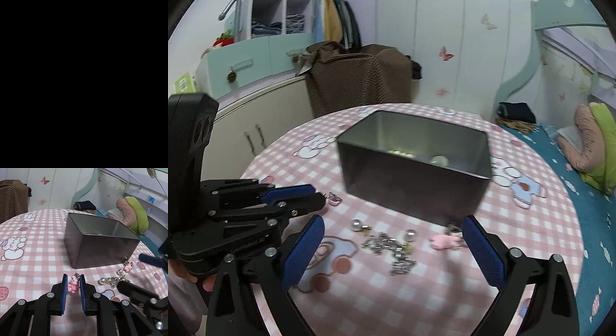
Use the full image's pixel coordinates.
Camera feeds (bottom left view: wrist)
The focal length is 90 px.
Please determine whether the point at x=122, y=221 is closer to the camera than the tin near x=104, y=251.
A) No B) Yes
-> A
Which of the two, the small pink bunny charm near x=73, y=285 or the point at x=48, y=306, is further from the camera?
A) the small pink bunny charm near x=73, y=285 B) the point at x=48, y=306
-> A
Please compare the point at x=44, y=186 and the pink checked tablecloth near x=27, y=265 and say which is nearer to the camera.
A) the pink checked tablecloth near x=27, y=265 B) the point at x=44, y=186
-> A
What distance separates the small pink bunny charm near x=73, y=285 from the point at x=132, y=281?
A) 7.1 centimetres B) 12.7 centimetres
-> B
The point at x=133, y=214 or the point at x=36, y=185: which one is nearer the camera?
A) the point at x=133, y=214 B) the point at x=36, y=185
-> B
Does the camera see the point at x=132, y=281 at a greater distance than the point at x=22, y=303?
A) Yes B) No
-> A
